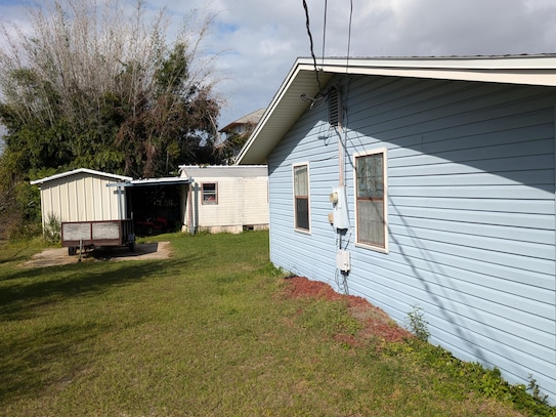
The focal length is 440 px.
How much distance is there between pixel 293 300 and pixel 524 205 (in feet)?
13.8

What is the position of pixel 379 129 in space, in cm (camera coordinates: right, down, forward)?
(135, -105, 584)

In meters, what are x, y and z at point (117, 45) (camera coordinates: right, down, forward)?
(-8.97, -9.08, 24.32)

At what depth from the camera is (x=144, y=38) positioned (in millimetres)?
25352

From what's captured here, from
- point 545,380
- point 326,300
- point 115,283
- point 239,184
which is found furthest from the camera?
point 239,184

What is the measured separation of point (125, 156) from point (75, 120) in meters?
3.31

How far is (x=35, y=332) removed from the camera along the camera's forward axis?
236 inches

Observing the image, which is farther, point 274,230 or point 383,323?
point 274,230

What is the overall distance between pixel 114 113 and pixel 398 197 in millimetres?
19961

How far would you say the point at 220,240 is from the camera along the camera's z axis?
16.6 m

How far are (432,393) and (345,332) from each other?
1.66 m

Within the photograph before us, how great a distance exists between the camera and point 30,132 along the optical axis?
2006 centimetres

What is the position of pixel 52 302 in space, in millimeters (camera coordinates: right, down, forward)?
(-4012, 1678, 7744)

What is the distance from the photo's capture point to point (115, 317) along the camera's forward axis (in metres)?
6.71

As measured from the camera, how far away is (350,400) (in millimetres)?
3842

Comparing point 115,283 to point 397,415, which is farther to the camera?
point 115,283

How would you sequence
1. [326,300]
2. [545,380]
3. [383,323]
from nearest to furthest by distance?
[545,380]
[383,323]
[326,300]

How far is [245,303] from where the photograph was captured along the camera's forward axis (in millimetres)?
7214

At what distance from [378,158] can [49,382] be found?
15.2 feet

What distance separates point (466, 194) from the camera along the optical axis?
170 inches

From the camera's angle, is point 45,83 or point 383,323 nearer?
point 383,323

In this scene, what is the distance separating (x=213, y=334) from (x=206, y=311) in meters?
1.14

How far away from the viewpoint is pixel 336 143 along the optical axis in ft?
23.3
